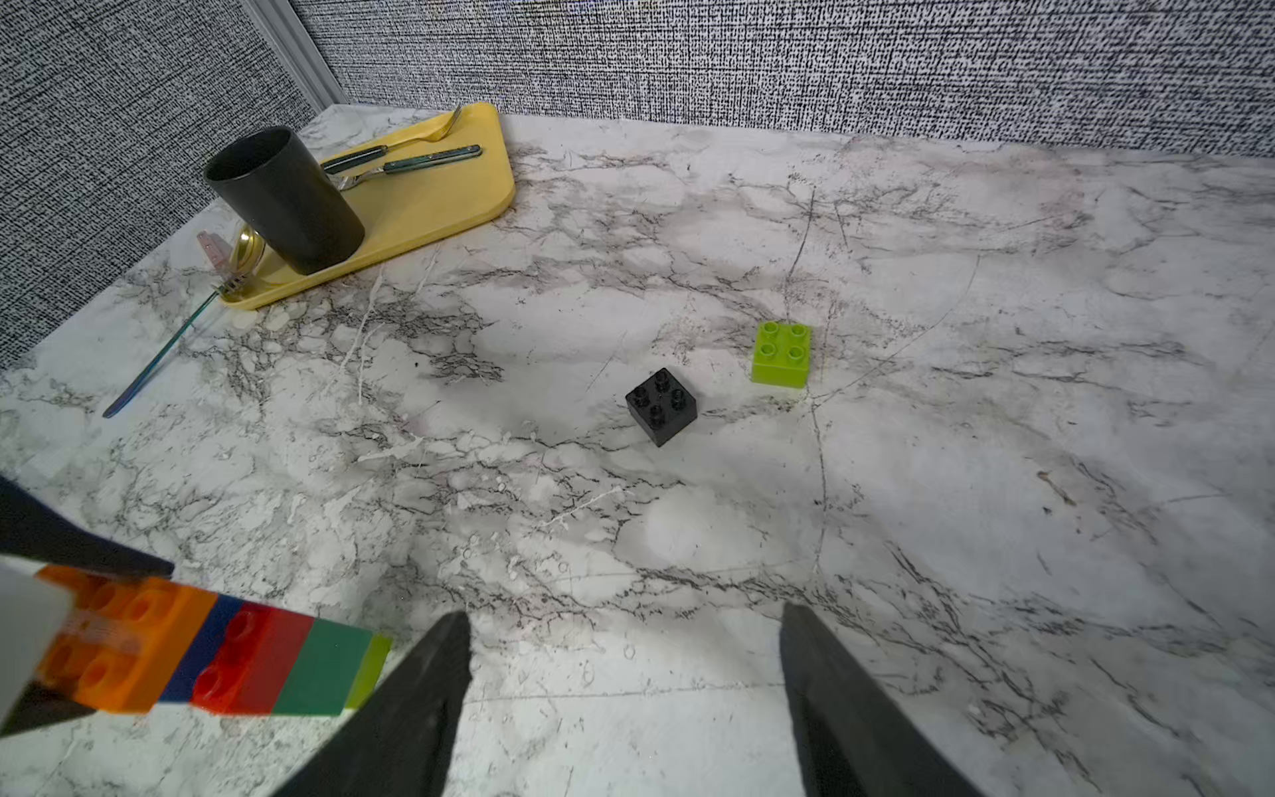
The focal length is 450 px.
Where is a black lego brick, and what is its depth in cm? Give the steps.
Position in the image: (661, 402)
Edges: (644, 382), (681, 429)
Apparent size = √((681 - 644)² + (429 - 382)²) = 60 px
True size ≈ 3.6 cm
Distance = focal length · true size / apparent size = 450 · 3.6 / 60 = 27.0 cm
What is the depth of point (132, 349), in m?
0.45
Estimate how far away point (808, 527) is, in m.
0.24
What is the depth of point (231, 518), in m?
0.31
